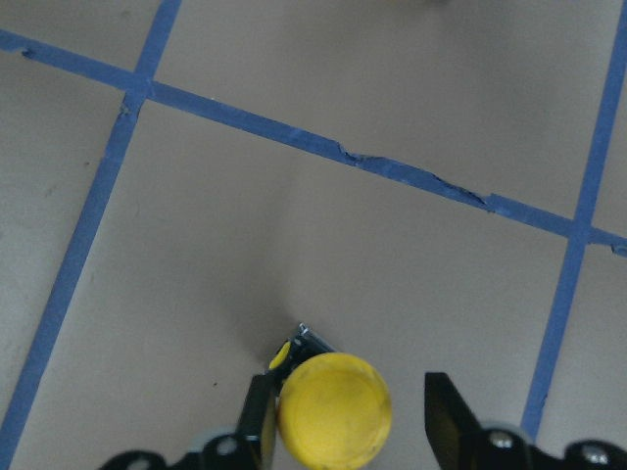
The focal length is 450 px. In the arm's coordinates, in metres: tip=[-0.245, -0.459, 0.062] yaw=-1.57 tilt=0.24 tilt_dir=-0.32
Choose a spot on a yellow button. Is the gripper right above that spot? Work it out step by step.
Yellow button: pixel (334, 403)
Where the gripper would land: (350, 402)
Error right in the picture: about -0.007 m
Error up in the picture: about 0.002 m
Picture right, in the arm's axes = (cos(yaw), sin(yaw)) = (cos(-1.57), sin(-1.57)) = (0.001, -1.000)
Picture up, in the arm's axes = (-sin(yaw), cos(yaw)) = (1.000, 0.001)
Move = error right * picture right + error up * picture up = -0.007 * (0.001, -1.000) + 0.002 * (1.000, 0.001) = (0.002, 0.007) m
New position = tip + move = (-0.245, -0.459) + (0.002, 0.007) = (-0.243, -0.452) m
Distance to move = sqrt(0.002^2 + 0.007^2) = 0.007 m
Lined up (within 0.02 m)? 0.007 < 0.02, so yes
